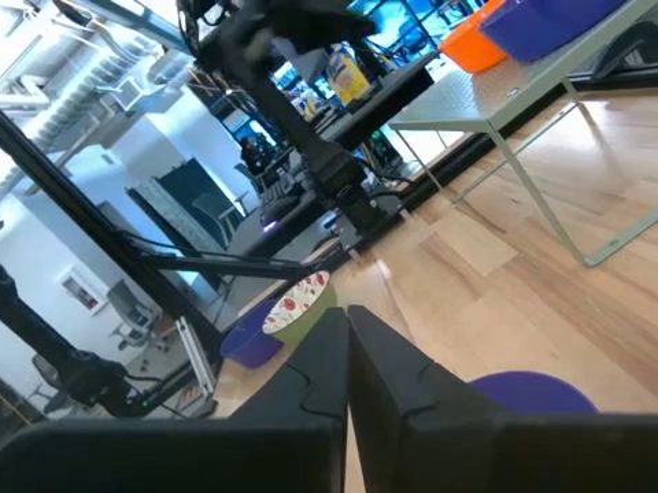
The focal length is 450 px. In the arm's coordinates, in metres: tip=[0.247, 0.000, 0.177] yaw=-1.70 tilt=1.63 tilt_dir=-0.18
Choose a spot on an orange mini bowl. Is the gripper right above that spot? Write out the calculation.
Orange mini bowl: pixel (468, 47)
Going straight down, the gripper lands: below the picture
Gap right in the picture ~ 0.199 m
Gap up in the picture ~ 0.398 m
Picture right, in the arm's axes = (cos(yaw), sin(yaw)) = (cos(-1.70), sin(-1.70)) = (-0.129, -0.992)
Picture up, in the arm's axes = (-sin(yaw), cos(yaw)) = (0.992, -0.129)
Move = gap right * picture right + gap up * picture up = 0.199 * (-0.129, -0.992) + 0.398 * (0.992, -0.129) = (0.369, -0.249) m
Goal = tip + move = (0.247, 0.000) + (0.369, -0.249) = (0.616, -0.249) m
Length of the move = sqrt(0.369**2 + (-0.249)**2) = 0.445 m
Lined up (within 0.02 m)? 0.445 >= 0.02, so no
